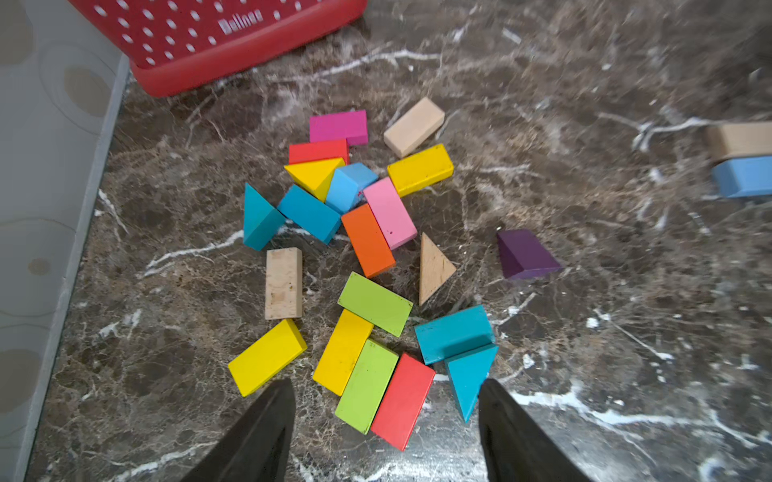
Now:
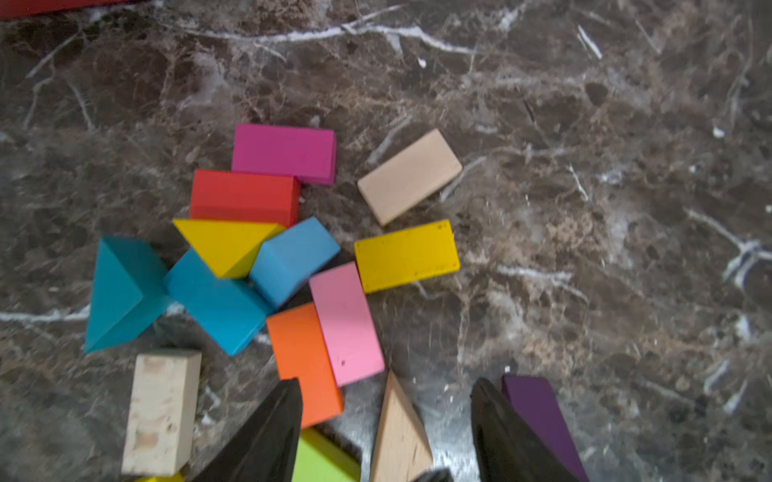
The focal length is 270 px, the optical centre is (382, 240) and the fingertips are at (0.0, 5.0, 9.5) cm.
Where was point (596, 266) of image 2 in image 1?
[545, 157]
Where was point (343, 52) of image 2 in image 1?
[363, 72]
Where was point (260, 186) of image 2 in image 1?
[327, 145]
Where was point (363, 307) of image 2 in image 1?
[398, 200]
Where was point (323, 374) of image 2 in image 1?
[380, 242]
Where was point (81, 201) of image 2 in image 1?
[221, 181]
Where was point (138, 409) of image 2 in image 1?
[271, 281]
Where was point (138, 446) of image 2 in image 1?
[273, 302]
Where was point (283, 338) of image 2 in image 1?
[353, 226]
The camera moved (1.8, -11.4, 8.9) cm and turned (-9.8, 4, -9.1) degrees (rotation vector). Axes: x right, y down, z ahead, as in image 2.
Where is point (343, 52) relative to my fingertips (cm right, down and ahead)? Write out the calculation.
Same point in image 1: (363, 72)
Lens distortion: small, but non-square pixels can throw off triangulation
Depth by eye ≈ 18.6 cm
Right of the camera ≈ -2.7 cm
Down from the camera ≈ -12.2 cm
From the fingertips = (right, down, depth) - fingertips = (-2.7, -12.2, 18.6) - (0.0, 5.0, 9.5) = (-2.7, -17.2, 9.1) cm
If I closed now, would that point be between the fingertips? no
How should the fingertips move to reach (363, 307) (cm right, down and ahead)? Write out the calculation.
Same point in image 1: (398, 200)
Lens distortion: small
Without the rotation = (398, 200) rotated by (9.8, -4, 9.1) degrees = (390, 153)
Parallax in y = 153 - 307 = -154 px
Pixels from centre = 153 - 240 = -87 px
Depth = (focal length * move down - pixels from centre * move ahead) / parallax = (270 * (-11.4) - (-87) * 8.9) / (-154) = (-3078 - (-774.3)) / (-154) = -2303.7 / (-154) = 15.0 cm
Right of the camera ≈ -1.0 cm
Down from the camera ≈ 3.5 cm
From the fingertips = (right, down, depth) - fingertips = (-1.0, 3.5, 15.0) - (0.0, 5.0, 9.5) = (-1.0, -1.5, 5.5) cm
If I closed now, would that point be between the fingertips? no
